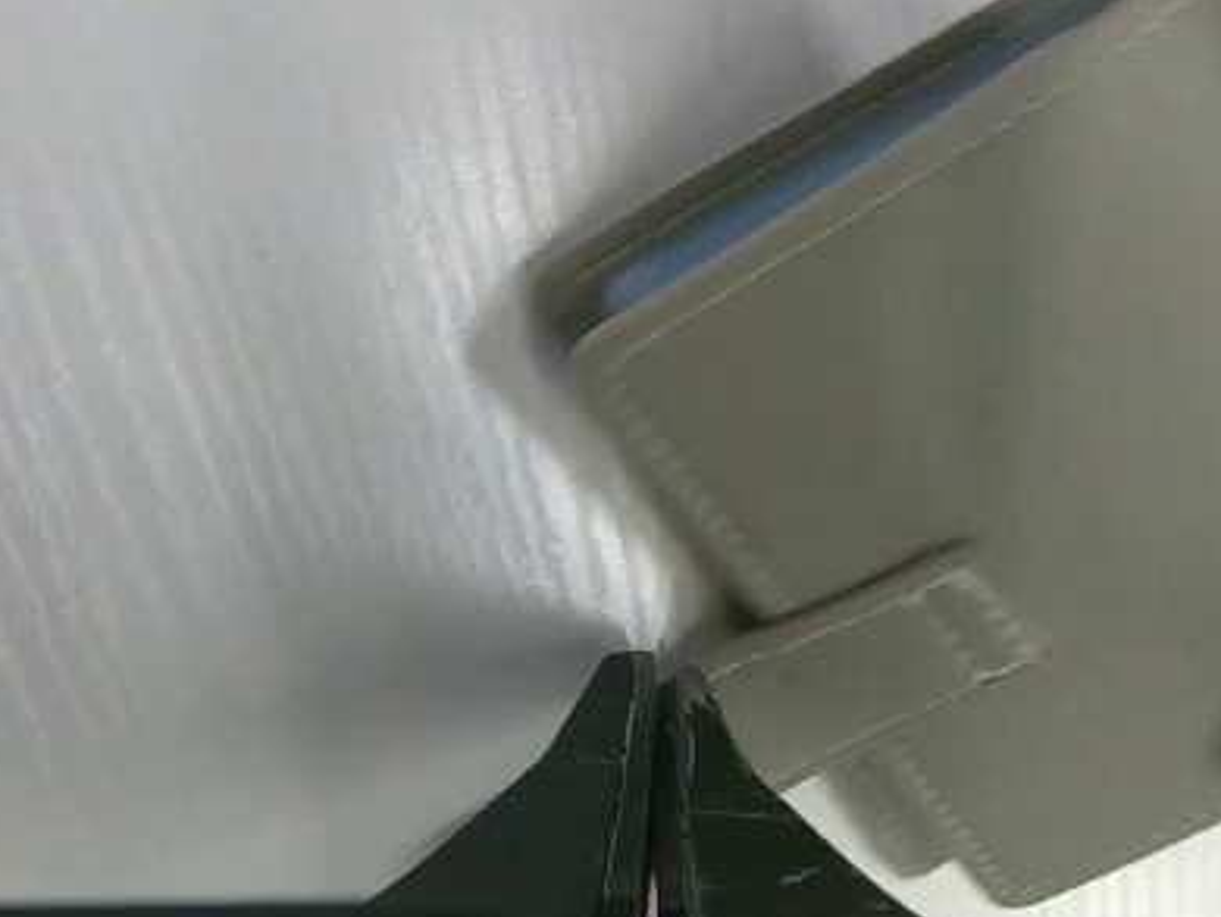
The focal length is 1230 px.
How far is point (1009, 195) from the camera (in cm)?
11.5
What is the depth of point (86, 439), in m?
0.121
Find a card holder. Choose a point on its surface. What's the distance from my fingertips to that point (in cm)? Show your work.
Where the fingertips would meet: pixel (649, 698), depth: about 14.9 cm
Card holder: pixel (997, 373), depth: about 12.3 cm
Ahead = object depth - fingertip depth = 12.3 - 14.9 = -2.6 cm
Right of the fingertips: about 3.5 cm
Down from the fingertips: about -3.6 cm
Total distance = sqrt(ahead^2 + right^2 + down^2) = sqrt((-2.6)^2 + 3.5^2 + (-3.6)^2) = 5.7 cm
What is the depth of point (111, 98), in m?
0.116
